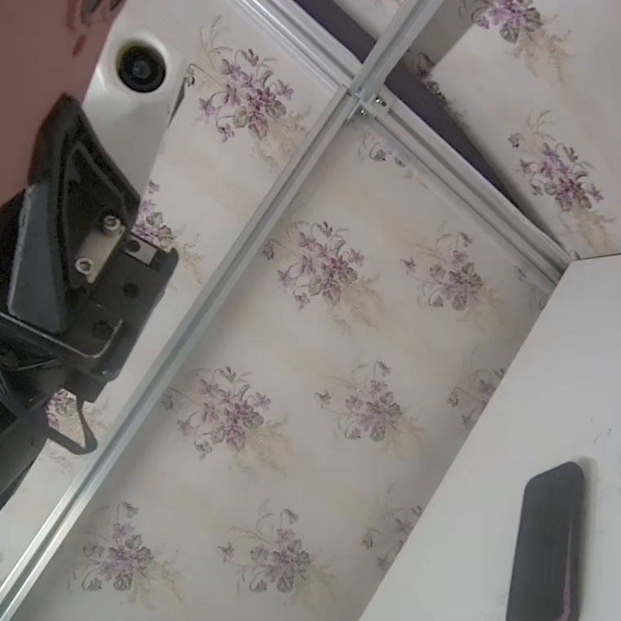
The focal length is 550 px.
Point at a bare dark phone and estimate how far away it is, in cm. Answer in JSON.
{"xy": [545, 575], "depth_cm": 48.7}
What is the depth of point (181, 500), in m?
0.72
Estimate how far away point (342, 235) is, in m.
0.77
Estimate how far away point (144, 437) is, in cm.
71.0
